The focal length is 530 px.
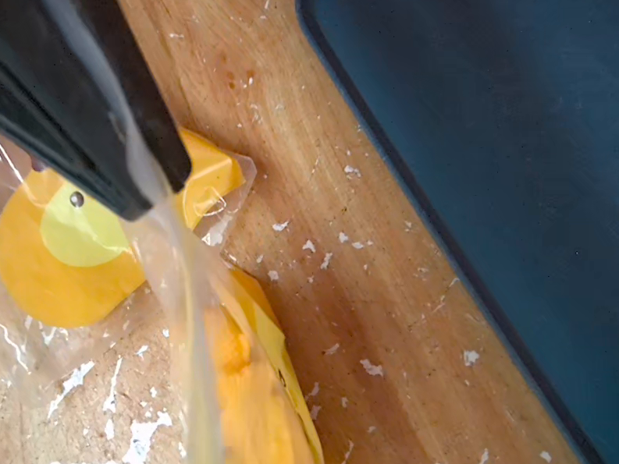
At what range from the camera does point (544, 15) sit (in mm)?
290

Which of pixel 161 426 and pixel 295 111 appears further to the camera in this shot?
pixel 295 111

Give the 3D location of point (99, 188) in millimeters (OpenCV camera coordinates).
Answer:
(-41, -8, 98)

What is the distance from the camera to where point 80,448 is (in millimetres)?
253

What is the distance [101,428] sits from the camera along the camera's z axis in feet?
0.84

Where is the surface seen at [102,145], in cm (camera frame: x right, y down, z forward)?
(-3.5, -1.3, 8.6)

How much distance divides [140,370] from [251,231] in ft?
0.30

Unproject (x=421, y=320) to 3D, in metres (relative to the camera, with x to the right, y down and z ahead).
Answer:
(0.052, 0.041, 0.262)

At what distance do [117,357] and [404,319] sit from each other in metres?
0.15

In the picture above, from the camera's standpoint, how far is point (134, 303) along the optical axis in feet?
0.89

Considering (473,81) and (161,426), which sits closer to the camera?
(161,426)

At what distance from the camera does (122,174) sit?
0.09 m

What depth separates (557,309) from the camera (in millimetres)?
257

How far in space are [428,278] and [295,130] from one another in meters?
0.10

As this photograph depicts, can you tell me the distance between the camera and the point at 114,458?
0.25 meters

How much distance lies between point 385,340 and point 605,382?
3.70 inches

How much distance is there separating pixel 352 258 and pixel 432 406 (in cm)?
7.6

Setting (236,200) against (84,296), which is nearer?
(84,296)

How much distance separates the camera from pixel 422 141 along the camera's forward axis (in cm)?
28.0

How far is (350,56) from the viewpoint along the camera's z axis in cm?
29.3

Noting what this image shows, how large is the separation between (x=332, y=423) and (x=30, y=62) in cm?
21.4
